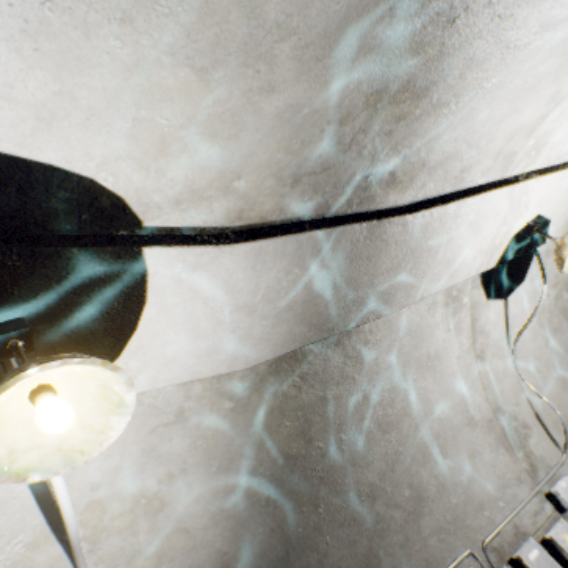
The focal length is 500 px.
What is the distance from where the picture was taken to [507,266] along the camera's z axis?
470cm

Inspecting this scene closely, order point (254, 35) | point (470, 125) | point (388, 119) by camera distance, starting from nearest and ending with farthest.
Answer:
point (254, 35), point (388, 119), point (470, 125)

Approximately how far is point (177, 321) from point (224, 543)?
1.52 metres

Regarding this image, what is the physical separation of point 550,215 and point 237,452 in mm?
3564

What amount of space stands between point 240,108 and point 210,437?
1.90 metres

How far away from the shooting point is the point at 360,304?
3291 mm

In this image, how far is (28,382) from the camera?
5.47 ft

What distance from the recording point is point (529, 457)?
4.50 m

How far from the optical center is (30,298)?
1947 mm

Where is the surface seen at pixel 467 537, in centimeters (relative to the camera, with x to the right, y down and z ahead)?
(152, 210, 386)

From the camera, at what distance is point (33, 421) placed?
5.72ft

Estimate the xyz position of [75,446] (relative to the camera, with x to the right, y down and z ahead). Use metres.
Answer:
(-0.70, 0.56, 1.79)

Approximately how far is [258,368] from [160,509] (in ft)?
3.10

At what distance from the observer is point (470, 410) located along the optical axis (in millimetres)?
4415

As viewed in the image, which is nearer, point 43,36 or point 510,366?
point 43,36

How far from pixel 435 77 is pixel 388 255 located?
3.92 feet

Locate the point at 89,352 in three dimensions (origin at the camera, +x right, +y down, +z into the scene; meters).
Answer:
(-0.80, 0.30, 2.22)

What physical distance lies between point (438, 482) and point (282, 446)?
5.21 feet

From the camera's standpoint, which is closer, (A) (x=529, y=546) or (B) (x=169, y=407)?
(B) (x=169, y=407)

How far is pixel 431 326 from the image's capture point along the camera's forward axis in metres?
4.15

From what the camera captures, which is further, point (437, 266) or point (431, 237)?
point (437, 266)

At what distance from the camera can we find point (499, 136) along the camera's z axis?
3.29m

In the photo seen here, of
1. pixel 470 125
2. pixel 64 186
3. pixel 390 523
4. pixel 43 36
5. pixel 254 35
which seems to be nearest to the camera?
pixel 43 36
